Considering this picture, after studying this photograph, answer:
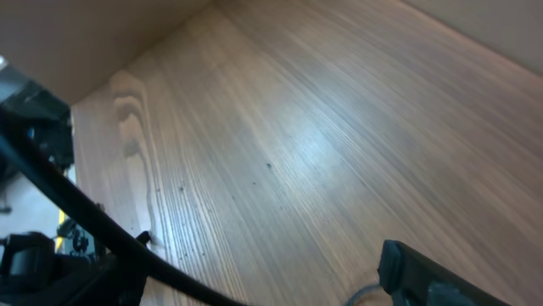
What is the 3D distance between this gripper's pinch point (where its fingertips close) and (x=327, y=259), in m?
0.305

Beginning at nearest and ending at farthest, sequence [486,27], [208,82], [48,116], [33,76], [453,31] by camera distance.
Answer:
1. [486,27]
2. [453,31]
3. [208,82]
4. [33,76]
5. [48,116]

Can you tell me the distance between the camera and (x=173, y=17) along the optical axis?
0.756m

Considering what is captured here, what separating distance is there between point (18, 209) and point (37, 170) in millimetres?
2737

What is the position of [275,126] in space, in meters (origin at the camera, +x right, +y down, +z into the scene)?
(0.012, -0.047, 0.499)

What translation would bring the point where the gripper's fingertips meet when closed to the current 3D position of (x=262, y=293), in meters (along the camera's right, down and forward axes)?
(-0.008, 0.161, 0.285)

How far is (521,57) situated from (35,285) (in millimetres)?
753

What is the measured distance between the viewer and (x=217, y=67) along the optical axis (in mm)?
632

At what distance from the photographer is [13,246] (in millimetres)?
380

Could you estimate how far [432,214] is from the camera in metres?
0.348

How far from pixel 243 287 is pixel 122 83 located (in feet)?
2.097

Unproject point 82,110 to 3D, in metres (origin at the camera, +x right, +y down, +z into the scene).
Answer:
(-0.521, -0.116, 0.765)

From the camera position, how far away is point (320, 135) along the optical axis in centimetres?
45.8

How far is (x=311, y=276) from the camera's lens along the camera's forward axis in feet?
1.202

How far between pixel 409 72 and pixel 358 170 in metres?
0.190

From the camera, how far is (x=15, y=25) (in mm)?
615

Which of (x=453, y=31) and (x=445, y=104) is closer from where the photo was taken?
(x=445, y=104)

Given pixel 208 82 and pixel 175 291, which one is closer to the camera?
pixel 175 291

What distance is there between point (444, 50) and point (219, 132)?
1.360 feet

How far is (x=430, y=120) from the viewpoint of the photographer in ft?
1.319

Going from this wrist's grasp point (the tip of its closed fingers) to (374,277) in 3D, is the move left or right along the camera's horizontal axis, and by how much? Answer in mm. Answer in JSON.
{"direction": "right", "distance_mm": 132}

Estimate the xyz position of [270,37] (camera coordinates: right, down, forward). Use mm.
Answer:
(4, -256, 613)

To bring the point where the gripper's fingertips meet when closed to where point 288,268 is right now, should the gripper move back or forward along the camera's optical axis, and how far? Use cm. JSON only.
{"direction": "forward", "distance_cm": 28.7}

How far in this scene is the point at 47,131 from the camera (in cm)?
188.8

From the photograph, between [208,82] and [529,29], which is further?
[208,82]

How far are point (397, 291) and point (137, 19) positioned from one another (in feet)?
2.754

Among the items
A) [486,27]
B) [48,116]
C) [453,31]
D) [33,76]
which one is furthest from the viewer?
[48,116]
